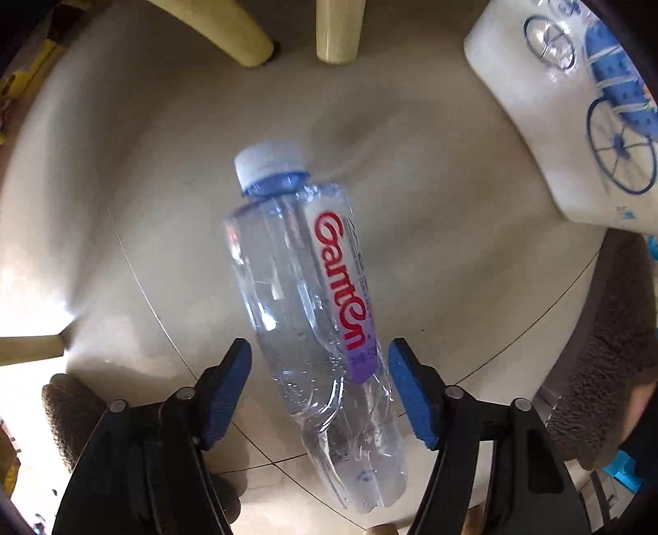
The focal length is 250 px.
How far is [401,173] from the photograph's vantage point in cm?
14.9

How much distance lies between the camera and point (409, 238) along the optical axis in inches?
5.97

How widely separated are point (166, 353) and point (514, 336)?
28.5 centimetres

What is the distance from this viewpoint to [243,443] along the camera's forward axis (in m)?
0.178

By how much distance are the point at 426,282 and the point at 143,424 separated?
0.168 m

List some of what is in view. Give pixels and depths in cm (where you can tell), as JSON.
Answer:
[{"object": "tiled floor", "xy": [432, 247], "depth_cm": 15.2}, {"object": "clear water bottle", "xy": [304, 312]}]

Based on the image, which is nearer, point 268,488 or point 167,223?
point 167,223

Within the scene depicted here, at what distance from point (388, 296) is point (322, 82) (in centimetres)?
15.8

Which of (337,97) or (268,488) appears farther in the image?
(268,488)

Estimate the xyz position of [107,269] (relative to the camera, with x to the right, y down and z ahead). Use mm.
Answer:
(-179, -7, 154)

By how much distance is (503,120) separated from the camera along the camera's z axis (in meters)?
0.145

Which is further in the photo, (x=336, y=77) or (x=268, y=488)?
(x=268, y=488)

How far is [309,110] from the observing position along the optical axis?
14.4cm

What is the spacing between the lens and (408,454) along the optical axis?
17.3 cm

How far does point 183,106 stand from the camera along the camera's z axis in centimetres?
14.2

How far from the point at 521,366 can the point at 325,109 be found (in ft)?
0.879

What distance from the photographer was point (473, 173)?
0.484 feet

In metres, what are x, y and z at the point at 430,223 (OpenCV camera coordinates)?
(0.071, -0.035, 0.151)
